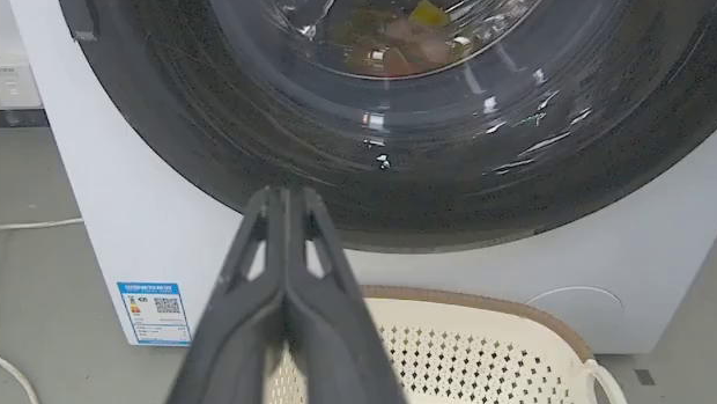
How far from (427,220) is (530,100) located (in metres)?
0.13

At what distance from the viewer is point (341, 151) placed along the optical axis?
0.47 m

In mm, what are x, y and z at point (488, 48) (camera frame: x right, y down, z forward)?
(105, -125, 469)

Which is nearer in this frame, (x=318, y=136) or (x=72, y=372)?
(x=318, y=136)

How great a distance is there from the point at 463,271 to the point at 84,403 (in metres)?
0.46

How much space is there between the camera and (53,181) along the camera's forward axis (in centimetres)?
96.5

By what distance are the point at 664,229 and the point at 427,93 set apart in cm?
26.5

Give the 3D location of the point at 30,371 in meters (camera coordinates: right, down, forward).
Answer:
(-0.411, 0.214, 0.675)

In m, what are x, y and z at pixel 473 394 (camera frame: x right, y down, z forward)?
(0.123, 0.210, 0.647)

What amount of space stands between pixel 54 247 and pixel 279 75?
57.9 centimetres

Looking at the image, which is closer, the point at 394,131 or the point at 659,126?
the point at 659,126

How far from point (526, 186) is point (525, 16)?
0.439 ft

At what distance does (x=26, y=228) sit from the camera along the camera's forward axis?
0.87 meters

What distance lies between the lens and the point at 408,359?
64.2cm

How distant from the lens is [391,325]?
615mm

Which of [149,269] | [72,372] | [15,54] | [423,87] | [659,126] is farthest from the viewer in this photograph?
[15,54]

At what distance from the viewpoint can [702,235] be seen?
1.856ft

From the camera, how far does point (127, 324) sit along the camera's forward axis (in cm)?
64.7

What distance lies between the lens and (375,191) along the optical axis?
1.552 ft

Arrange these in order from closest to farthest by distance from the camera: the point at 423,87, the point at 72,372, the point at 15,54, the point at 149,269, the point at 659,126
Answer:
the point at 659,126 < the point at 423,87 < the point at 149,269 < the point at 72,372 < the point at 15,54

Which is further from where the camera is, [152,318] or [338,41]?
[152,318]

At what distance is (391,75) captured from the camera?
1.602ft

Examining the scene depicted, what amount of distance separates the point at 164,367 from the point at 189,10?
459 mm
